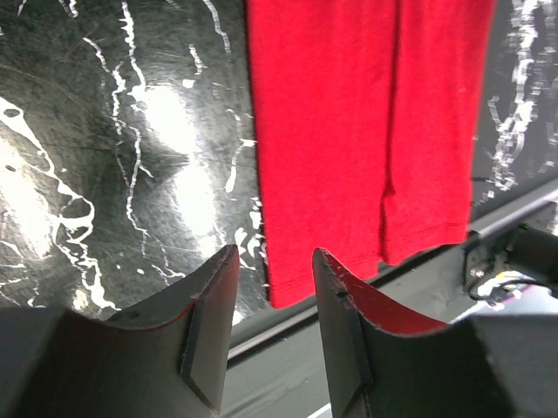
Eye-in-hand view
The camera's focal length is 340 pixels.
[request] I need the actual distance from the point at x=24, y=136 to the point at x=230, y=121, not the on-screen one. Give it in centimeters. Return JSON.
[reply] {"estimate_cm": 12.0}
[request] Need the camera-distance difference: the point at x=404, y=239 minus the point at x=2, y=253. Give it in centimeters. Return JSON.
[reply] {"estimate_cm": 15.0}
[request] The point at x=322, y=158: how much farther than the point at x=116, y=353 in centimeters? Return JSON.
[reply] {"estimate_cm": 23.2}
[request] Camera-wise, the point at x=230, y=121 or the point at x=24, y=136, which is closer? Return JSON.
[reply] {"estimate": "point at x=24, y=136"}
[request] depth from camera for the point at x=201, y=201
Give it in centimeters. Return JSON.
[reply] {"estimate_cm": 24.5}
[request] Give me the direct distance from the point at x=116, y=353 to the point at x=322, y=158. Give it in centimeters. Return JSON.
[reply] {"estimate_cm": 24.6}
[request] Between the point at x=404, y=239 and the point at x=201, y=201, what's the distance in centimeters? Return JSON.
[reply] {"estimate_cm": 21.3}
